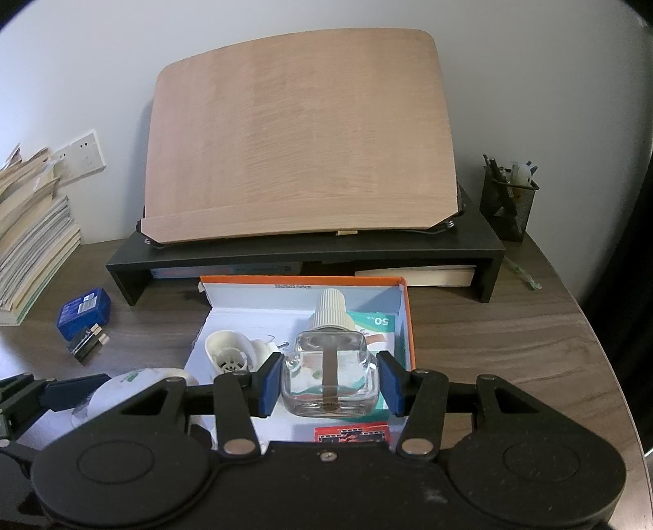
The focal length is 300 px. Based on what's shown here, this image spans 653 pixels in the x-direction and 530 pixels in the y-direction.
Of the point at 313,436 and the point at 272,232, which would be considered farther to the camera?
the point at 272,232

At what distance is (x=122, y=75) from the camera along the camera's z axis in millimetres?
343

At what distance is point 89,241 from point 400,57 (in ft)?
2.491

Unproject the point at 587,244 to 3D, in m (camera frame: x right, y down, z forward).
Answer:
(0.586, -0.093, 0.496)

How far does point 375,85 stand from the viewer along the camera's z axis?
0.299 metres

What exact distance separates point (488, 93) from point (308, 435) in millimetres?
513

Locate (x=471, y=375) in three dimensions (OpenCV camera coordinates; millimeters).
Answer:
(138, 87, 261)

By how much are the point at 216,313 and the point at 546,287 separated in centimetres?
43.3

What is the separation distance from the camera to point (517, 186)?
1.184ft

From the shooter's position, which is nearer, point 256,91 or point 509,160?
point 256,91

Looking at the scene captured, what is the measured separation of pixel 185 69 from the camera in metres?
0.315

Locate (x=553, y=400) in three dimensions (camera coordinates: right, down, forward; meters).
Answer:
(0.219, 0.112, 0.221)

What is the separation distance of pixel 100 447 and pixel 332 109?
358 millimetres

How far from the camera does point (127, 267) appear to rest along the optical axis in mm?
330

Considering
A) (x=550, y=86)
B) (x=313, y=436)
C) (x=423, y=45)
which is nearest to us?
(x=313, y=436)

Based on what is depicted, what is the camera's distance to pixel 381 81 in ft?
0.976

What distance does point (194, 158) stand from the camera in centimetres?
32.9

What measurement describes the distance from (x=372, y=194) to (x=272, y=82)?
19.0cm

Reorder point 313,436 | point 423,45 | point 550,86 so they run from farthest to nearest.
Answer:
point 550,86 → point 423,45 → point 313,436

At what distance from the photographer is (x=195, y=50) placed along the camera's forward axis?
0.332m

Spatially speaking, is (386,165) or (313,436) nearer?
(313,436)

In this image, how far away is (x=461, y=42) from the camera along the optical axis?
1.005ft

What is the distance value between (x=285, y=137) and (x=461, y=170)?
0.984 feet
